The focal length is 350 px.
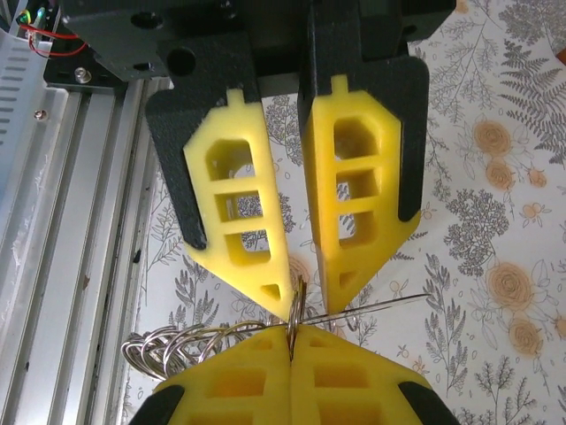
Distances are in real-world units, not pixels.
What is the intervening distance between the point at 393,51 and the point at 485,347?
28.3 cm

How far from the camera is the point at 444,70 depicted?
366 millimetres

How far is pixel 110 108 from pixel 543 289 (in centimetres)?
41.7

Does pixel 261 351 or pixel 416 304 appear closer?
pixel 261 351

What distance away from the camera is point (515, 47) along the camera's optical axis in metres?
0.388

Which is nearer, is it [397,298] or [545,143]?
[397,298]

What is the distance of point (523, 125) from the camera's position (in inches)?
13.93

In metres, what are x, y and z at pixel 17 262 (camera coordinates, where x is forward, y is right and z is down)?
(0.260, -0.204, 0.038)

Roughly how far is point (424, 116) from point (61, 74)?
0.336 metres

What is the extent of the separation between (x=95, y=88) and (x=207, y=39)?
0.282 m

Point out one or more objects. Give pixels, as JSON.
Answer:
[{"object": "thin metal keyring", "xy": [297, 305]}]

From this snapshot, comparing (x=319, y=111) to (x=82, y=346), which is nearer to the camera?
(x=319, y=111)

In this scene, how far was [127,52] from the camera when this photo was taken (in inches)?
3.38

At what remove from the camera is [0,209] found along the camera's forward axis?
10.68 inches

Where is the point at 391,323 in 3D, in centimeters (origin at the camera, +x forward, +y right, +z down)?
(27.5, 8.5, 8.9)

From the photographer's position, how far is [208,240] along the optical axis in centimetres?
8.9

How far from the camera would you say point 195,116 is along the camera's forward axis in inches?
3.13

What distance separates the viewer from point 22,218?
271 mm
